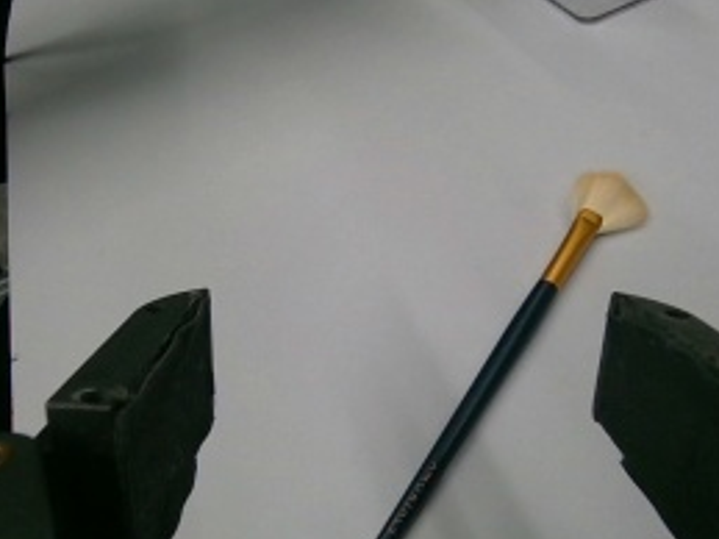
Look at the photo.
the spot at x=126, y=201 / the fan brush at pixel x=495, y=373 distance - 19.8 centimetres
the fan brush at pixel x=495, y=373 observed depth - 18.5 centimetres
viewer distance to the spot at x=528, y=457 - 17.1 centimetres
the spot at x=276, y=348 z distance from camera - 21.6 centimetres
Distance (the spot at x=528, y=457, the spot at x=484, y=129) - 14.6 centimetres
the spot at x=484, y=129-the spot at x=548, y=245 closer to camera - the spot at x=548, y=245
depth to the spot at x=459, y=115 - 27.3 centimetres
distance from camera to the spot at x=684, y=365 - 8.0 centimetres
